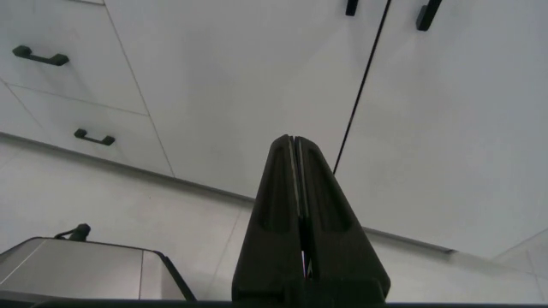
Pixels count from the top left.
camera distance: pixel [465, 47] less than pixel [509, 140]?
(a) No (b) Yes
(b) Yes
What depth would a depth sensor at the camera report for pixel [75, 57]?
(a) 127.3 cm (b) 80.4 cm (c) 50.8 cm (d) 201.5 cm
(c) 50.8 cm
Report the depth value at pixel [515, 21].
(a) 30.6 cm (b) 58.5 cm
(a) 30.6 cm
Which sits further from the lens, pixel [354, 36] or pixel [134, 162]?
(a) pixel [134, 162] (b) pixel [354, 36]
(a) pixel [134, 162]
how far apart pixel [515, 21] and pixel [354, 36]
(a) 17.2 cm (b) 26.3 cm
(a) 17.2 cm
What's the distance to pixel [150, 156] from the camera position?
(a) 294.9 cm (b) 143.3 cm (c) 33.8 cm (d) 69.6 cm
(d) 69.6 cm
